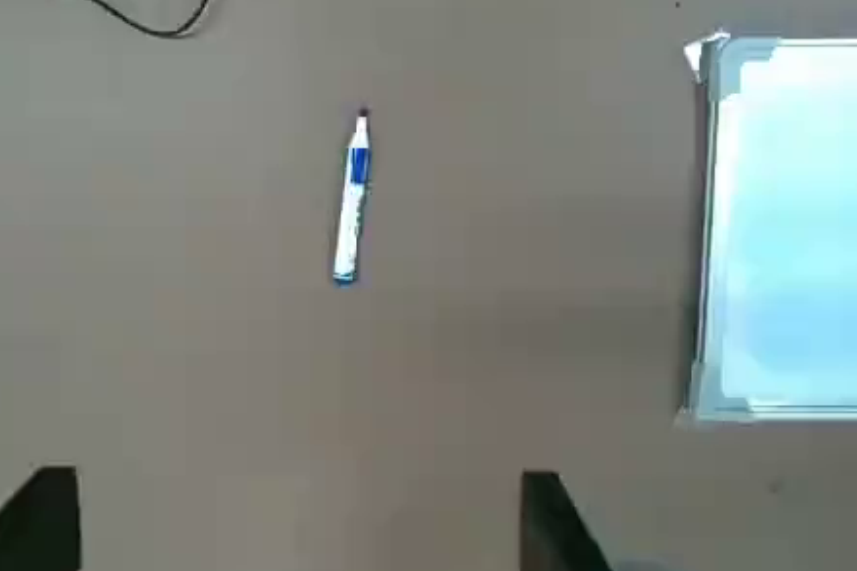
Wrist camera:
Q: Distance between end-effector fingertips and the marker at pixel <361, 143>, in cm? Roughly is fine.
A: Approx. 45 centimetres.
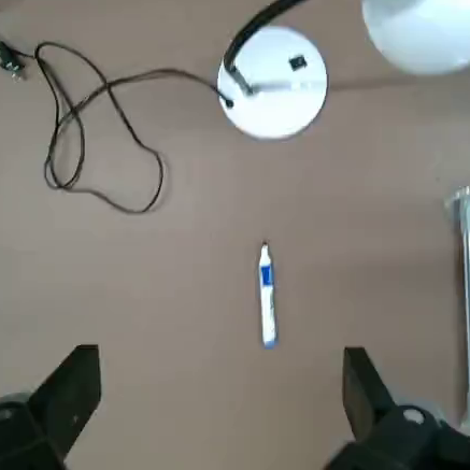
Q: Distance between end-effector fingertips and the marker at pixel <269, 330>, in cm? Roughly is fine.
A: Approx. 40 centimetres.
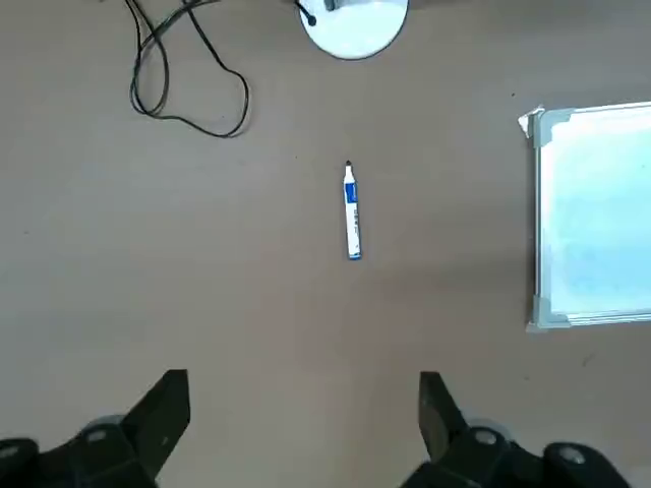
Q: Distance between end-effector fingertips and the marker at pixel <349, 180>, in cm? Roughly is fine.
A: Approx. 41 centimetres.
